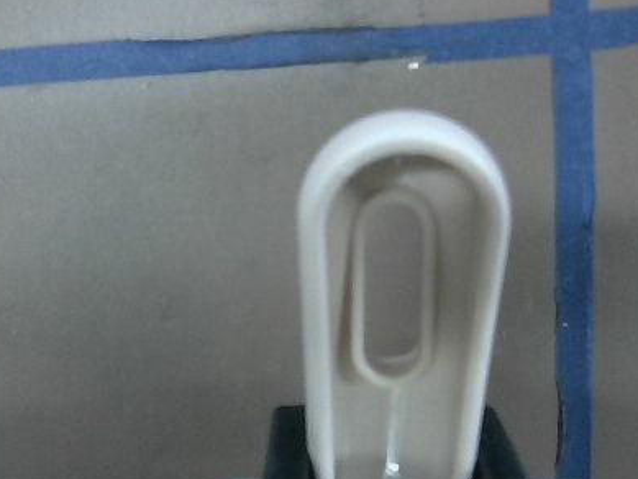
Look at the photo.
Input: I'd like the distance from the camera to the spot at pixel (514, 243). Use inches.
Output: 8.0 inches
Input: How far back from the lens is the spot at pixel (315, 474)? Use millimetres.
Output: 130 millimetres
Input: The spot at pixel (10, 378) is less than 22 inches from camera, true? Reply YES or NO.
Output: YES
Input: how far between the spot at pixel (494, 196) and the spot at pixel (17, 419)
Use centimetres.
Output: 16.7 centimetres
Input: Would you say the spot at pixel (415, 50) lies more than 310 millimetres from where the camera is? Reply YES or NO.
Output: NO
